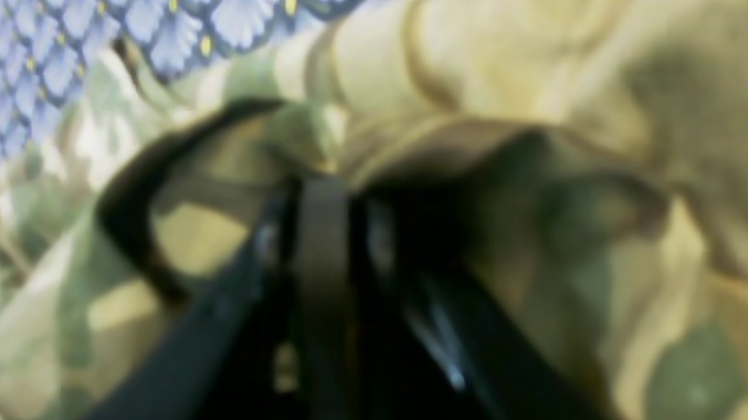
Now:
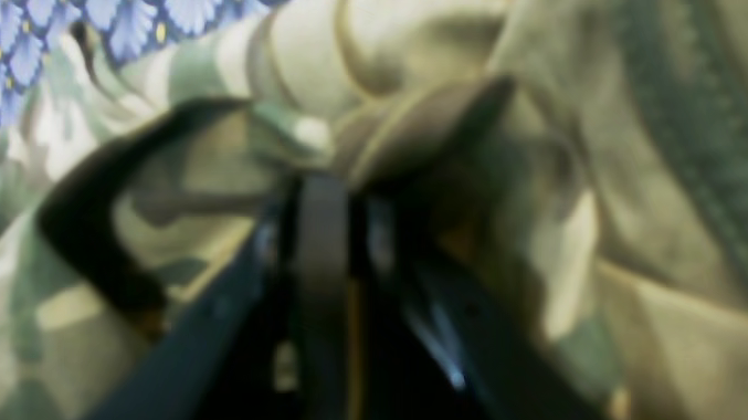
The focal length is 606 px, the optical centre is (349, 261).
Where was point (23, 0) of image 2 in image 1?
[59, 12]
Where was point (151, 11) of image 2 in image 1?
[196, 25]
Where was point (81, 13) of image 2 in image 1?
[120, 27]
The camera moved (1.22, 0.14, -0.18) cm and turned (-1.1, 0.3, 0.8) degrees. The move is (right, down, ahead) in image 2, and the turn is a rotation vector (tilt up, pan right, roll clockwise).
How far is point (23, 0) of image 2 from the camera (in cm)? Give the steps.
Same point in image 1: (59, 12)
Lens distortion: small
Without the rotation = (59, 12) rotated by (1.1, -0.3, -0.8) degrees = (49, 2)
Disparity in x = 49 - 23 = 26 px
Pixels from centre = 49 - 349 = -300 px
Depth = (focal length · move right - pixels from centre · move ahead) / disparity = (606 · 1.22 - (-300) · (-0.18)) / 26 = (739.32 - 54) / 26 = 685.32 / 26 = 26.4 cm
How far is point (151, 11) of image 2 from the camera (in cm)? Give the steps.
Same point in image 1: (196, 25)
Lens distortion: small
Without the rotation = (196, 25) rotated by (1.1, -0.3, -0.8) degrees = (188, 13)
Disparity in x = 188 - 151 = 37 px
Pixels from centre = 188 - 349 = -161 px
Depth = (focal length · move right - pixels from centre · move ahead) / disparity = (606 · 1.22 - (-161) · (-0.18)) / 37 = (739.32 - 28.98) / 37 = 710.34 / 37 = 19.2 cm
